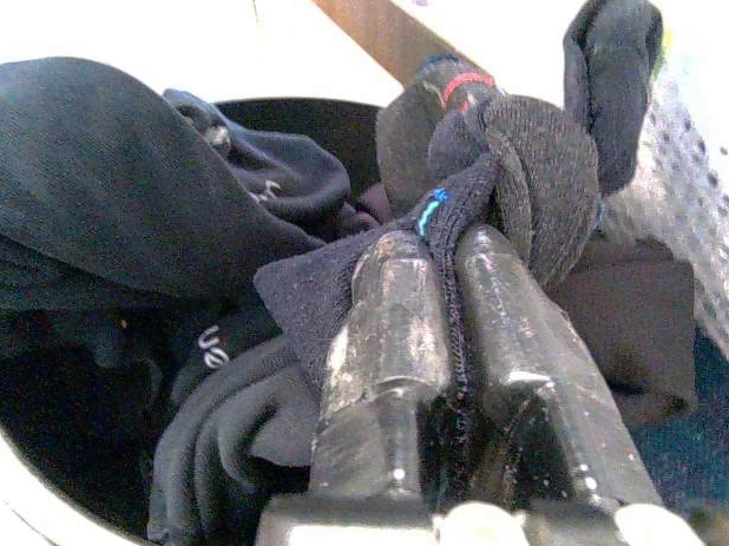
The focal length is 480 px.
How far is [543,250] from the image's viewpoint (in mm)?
101

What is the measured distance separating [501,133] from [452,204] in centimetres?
2.5

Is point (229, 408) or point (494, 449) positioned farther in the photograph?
point (229, 408)

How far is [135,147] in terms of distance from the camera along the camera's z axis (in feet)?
0.462

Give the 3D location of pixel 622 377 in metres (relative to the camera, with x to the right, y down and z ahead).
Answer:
(0.061, 0.025, 0.112)

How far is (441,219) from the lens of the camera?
0.088 meters

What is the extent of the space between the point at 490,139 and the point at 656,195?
4.59 inches

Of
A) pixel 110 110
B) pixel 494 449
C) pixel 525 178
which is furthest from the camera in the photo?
pixel 110 110

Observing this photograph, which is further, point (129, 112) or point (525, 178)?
point (129, 112)

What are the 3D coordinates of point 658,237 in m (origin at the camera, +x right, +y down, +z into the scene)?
(0.117, -0.014, 0.187)

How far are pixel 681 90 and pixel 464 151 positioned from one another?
0.099 metres

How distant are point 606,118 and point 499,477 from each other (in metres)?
0.119

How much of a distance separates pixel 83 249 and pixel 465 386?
12.5cm

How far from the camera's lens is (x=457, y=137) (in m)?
0.118

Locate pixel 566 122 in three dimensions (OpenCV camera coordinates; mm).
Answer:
(45, -33, 104)

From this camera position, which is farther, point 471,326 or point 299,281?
point 299,281

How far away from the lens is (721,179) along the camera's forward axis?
15.6 cm

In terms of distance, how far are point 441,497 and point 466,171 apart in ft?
0.209

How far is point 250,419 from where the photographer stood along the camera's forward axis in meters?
0.126

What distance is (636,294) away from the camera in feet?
0.405

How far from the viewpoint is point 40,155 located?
128mm

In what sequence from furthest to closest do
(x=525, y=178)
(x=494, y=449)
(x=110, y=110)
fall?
(x=110, y=110) → (x=525, y=178) → (x=494, y=449)

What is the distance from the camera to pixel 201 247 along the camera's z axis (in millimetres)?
173
